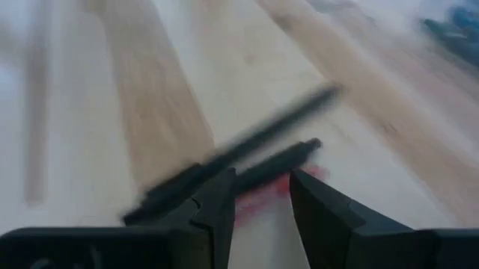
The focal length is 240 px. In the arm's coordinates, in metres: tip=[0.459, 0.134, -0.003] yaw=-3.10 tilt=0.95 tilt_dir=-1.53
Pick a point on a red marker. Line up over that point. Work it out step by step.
Red marker: pixel (262, 190)
Spot straight below the gripper: (261, 189)
Error right in the image ≈ 0.000 m
Error up in the image ≈ 0.000 m
Image right, in the arm's axes = (cos(yaw), sin(yaw)) = (cos(-3.10), sin(-3.10)) = (-0.999, -0.042)
Image up, in the arm's axes = (-sin(yaw), cos(yaw)) = (0.042, -0.999)
Move = error right × image right + error up × image up = 0.000 × (-0.999, -0.042) + 0.000 × (0.042, -0.999) = (0.000, 0.000) m
Target = tip + move = (0.459, 0.134) + (0.000, 0.000) = (0.459, 0.134) m
Distance to move = √(0.000² + 0.000²) = 0.000 m
Lined up before the move (within 0.02 m)? 0.000 < 0.02, so yes
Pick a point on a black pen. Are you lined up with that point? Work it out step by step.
Black pen: pixel (232, 153)
Spot straight below the gripper: (261, 189)
Error right in the image ≈ -0.015 m
Error up in the image ≈ 0.020 m
Image right, in the arm's axes = (cos(yaw), sin(yaw)) = (cos(-3.10), sin(-3.10)) = (-0.999, -0.042)
Image up, in the arm's axes = (-sin(yaw), cos(yaw)) = (0.042, -0.999)
Move = error right × image right + error up × image up = -0.015 × (-0.999, -0.042) + 0.020 × (0.042, -0.999) = (0.016, -0.019) m
Target = tip + move = (0.459, 0.134) + (0.016, -0.019) = (0.475, 0.115) m
Distance to move = √(0.016² + (-0.019)²) = 0.025 m
Lined up (within 0.02 m)? 0.025 ≥ 0.02, so no
